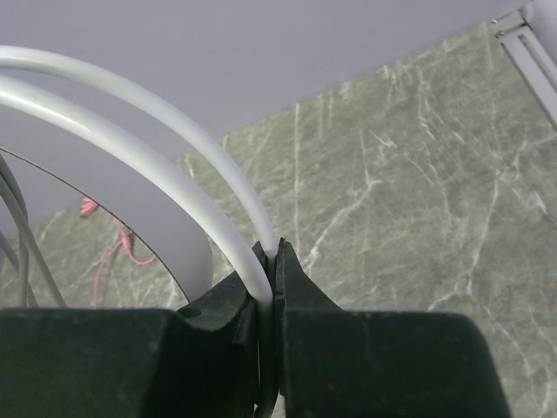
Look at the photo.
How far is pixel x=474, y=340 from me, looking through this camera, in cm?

about 3.3 cm

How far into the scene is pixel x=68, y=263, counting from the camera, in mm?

about 717 mm

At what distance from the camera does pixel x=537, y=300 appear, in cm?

about 41.3 cm

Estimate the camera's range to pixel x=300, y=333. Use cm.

about 3.3 cm

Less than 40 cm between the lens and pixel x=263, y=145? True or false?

false

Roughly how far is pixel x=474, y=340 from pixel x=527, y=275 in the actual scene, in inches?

about 19.3 in

